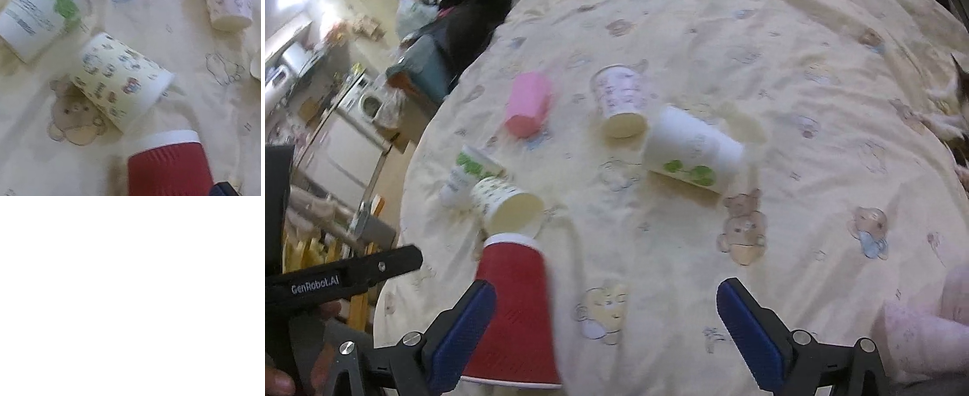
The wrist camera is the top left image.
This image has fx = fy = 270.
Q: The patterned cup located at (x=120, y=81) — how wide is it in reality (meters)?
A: 0.072 meters, roughly.
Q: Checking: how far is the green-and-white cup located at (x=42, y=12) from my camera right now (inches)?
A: Somewhere near 8.6 inches.
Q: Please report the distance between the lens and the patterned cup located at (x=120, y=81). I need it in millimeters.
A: Depth: 203 millimeters.
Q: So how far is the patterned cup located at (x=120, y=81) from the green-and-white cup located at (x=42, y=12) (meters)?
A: Around 0.092 meters.
